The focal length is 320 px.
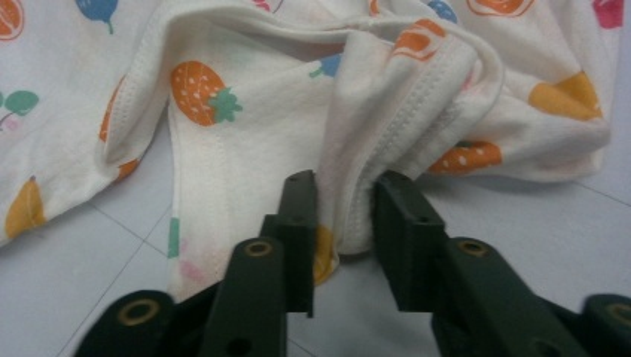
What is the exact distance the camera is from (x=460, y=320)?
6.2 centimetres

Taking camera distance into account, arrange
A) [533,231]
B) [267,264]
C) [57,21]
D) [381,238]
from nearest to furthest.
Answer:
[267,264] < [381,238] < [533,231] < [57,21]

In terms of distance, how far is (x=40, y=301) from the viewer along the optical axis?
0.112 metres

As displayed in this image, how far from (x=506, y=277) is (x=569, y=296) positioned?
6.5 centimetres

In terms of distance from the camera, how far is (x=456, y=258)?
64 millimetres

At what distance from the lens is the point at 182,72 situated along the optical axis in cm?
12.6

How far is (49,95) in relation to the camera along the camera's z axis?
0.140 metres

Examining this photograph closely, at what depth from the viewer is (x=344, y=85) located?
0.083 meters

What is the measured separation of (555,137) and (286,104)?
88mm

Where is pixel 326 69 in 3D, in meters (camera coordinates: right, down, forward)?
(0.004, -0.036, 0.105)

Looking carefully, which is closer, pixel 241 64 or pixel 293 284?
pixel 293 284

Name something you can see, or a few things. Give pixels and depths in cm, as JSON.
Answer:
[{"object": "garment", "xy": [246, 89], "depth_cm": 12.1}]

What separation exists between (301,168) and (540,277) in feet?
0.279

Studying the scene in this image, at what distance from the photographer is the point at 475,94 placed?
0.083m

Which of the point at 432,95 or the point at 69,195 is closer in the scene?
the point at 432,95

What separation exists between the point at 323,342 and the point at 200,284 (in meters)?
0.043

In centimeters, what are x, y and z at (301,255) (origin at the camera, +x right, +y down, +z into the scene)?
(-0.3, 1.7, 7.2)

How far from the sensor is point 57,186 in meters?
0.115
